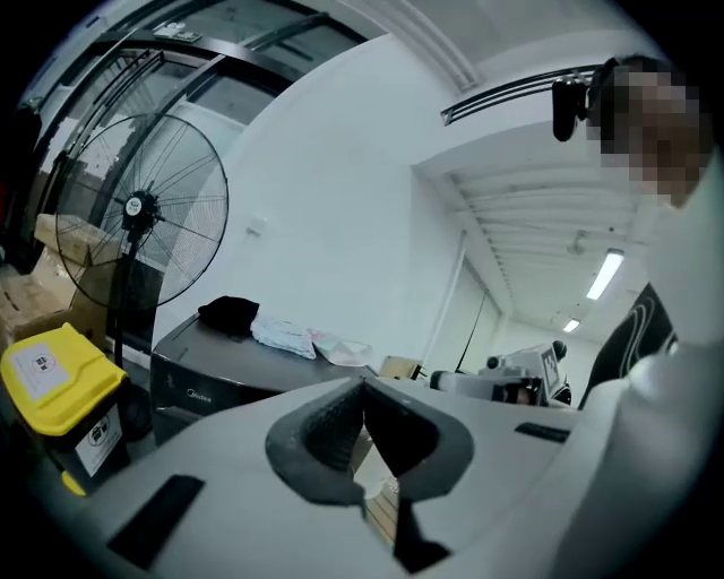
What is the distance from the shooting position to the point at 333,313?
1.18m

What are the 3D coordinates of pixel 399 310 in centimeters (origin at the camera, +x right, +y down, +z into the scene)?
(35.2, 17.8, 151.3)

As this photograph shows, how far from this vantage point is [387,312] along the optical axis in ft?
4.72

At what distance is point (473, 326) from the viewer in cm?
287.5

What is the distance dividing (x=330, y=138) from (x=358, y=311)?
51.20 inches

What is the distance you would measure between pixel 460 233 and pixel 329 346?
7.319 feet

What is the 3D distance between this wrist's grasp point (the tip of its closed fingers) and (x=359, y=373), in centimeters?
45.2

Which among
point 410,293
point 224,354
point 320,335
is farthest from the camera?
point 410,293

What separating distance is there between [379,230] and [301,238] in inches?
23.86

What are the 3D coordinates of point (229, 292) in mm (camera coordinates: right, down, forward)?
(-740, 9, 822)

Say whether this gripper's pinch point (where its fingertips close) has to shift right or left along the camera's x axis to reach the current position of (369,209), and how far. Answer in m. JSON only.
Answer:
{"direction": "right", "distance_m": 0.056}

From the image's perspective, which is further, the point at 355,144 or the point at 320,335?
the point at 355,144

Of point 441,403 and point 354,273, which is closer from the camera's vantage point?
point 441,403

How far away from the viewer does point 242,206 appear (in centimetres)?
79.4

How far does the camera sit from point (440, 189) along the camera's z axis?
5.229 ft

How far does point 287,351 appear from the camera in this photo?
470 millimetres

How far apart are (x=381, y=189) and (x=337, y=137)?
0.52 metres

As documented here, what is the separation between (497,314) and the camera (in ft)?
12.29

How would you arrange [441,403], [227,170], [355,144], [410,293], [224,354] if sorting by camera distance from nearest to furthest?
[441,403]
[224,354]
[227,170]
[355,144]
[410,293]

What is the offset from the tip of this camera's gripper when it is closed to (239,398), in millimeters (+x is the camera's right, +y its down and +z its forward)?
(-230, 144, 132)

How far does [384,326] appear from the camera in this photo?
1.44 meters

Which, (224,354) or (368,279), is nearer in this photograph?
(224,354)

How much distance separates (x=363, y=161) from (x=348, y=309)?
3.755 ft

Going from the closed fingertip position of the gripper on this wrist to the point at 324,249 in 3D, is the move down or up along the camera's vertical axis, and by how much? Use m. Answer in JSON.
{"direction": "up", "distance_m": 0.325}

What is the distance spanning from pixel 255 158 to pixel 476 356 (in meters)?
4.69

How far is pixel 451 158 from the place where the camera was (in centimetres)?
113.2

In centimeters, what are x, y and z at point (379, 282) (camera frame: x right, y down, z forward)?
(14.8, -6.9, 134.9)
